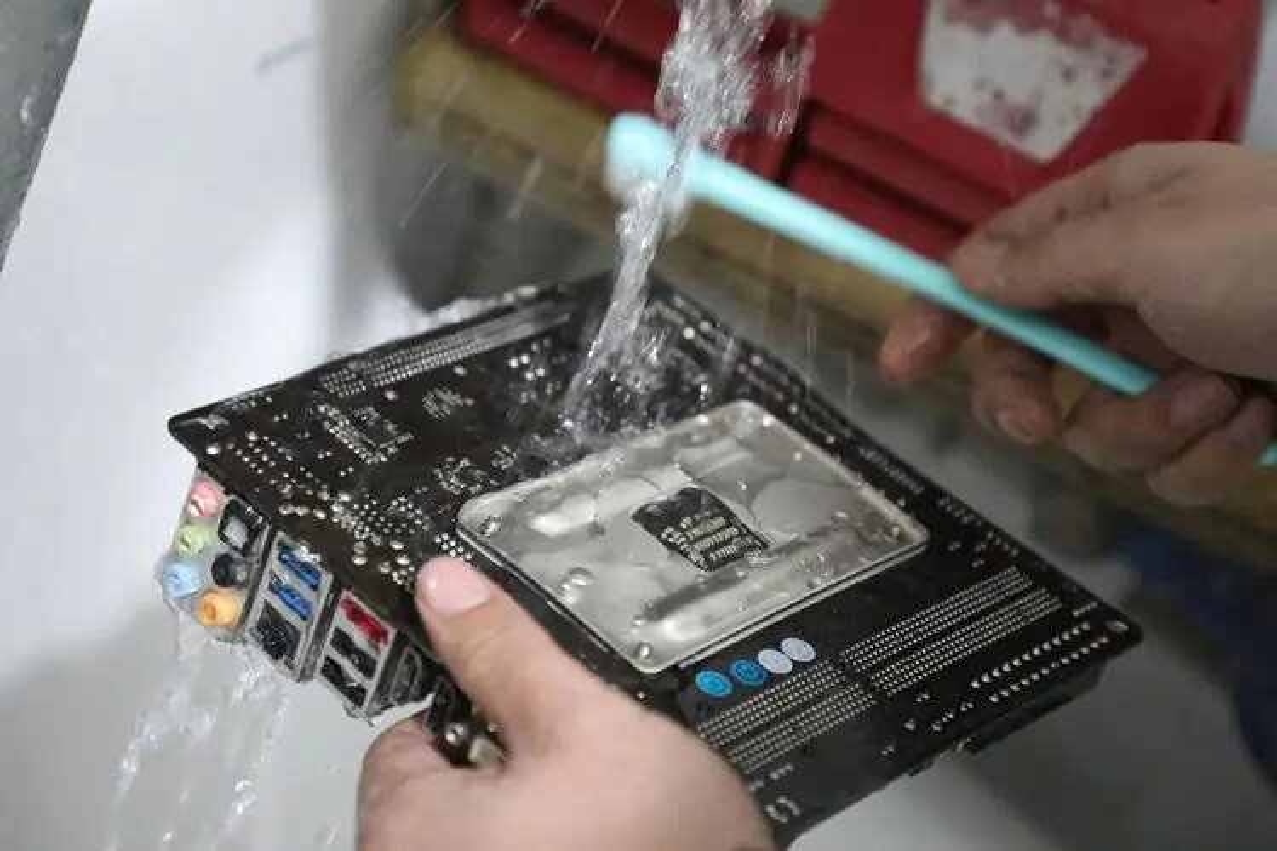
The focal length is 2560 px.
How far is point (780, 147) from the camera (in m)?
0.726
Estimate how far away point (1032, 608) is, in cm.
62.2
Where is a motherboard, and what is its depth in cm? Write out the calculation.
Position in the image: (629, 543)
Edge pixels: (172, 428), (1119, 652)
Apparent size = √((1119 − 172)² + (652 − 428)²) = 973 px
Physical size ≈ 23.0 cm
Distance = focal length × physical size ÷ apparent size = 2560 × 23.0 ÷ 973 = 60.5 cm
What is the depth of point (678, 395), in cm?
66.5
